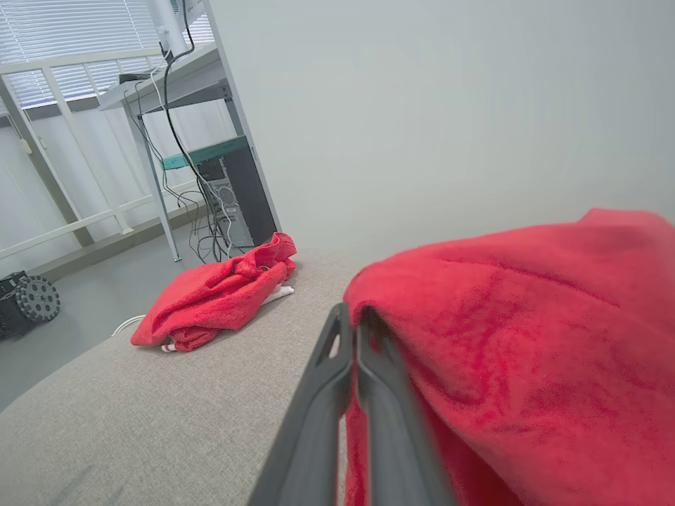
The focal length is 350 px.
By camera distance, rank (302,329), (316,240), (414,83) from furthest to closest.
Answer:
(316,240)
(414,83)
(302,329)

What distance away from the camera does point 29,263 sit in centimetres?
180.4

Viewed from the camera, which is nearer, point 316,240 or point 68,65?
point 316,240

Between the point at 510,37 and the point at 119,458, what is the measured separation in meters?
0.654

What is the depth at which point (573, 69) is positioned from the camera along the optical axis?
0.447 meters

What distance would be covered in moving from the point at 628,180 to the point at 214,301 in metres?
0.560

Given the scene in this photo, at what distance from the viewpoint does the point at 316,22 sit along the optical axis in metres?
0.661

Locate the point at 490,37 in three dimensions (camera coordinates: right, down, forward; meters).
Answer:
(0.225, -0.317, 0.493)

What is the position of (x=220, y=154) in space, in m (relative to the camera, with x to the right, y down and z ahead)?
(-0.507, -0.426, 1.518)

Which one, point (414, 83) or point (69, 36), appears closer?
point (414, 83)

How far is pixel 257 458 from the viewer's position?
224 mm

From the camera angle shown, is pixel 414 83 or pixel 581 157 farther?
pixel 414 83

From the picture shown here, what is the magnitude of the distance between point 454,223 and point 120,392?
0.576 meters

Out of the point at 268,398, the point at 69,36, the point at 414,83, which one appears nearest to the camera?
the point at 268,398

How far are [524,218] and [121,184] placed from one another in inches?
87.29

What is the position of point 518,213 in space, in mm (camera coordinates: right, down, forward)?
(307, -66, 576)

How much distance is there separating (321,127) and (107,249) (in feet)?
6.108

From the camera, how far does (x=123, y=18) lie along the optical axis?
185.1 cm

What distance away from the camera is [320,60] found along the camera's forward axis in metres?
0.692

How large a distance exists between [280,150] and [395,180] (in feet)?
1.098

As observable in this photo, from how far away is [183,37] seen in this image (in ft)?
3.428

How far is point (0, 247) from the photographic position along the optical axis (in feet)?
5.577

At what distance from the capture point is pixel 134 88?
1136mm
